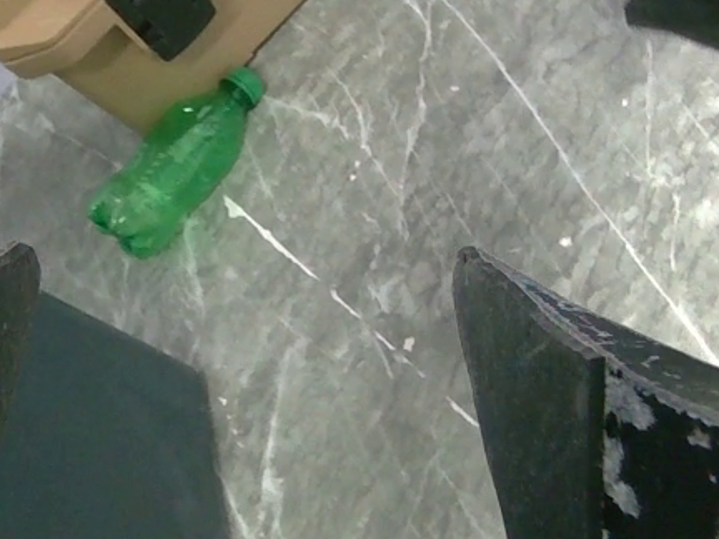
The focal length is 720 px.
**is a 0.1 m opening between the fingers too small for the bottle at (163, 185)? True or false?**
False

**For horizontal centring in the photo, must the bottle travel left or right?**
Right

